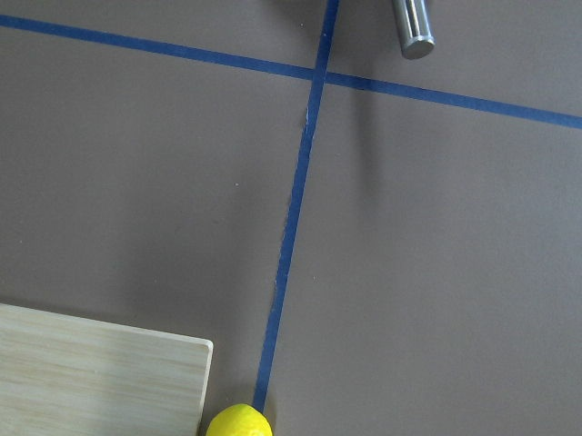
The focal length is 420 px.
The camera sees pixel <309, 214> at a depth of 36 centimetres.
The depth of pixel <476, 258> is 36 centimetres.
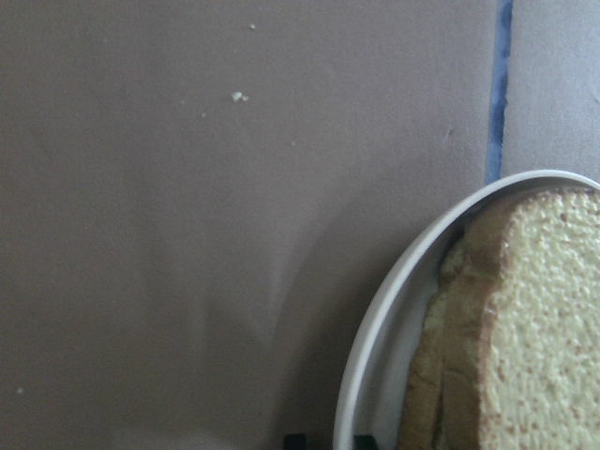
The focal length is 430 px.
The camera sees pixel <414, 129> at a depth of 18 centimetres.
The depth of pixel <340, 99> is 17 centimetres.
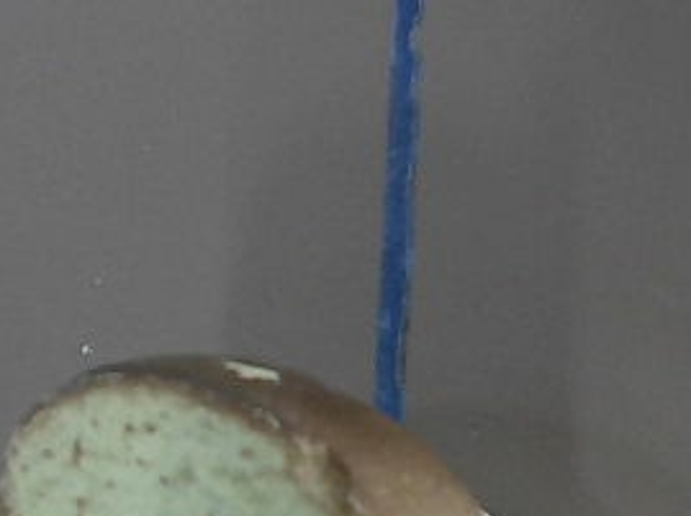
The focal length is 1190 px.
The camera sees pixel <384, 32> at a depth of 36 centimetres.
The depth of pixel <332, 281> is 37 centimetres.
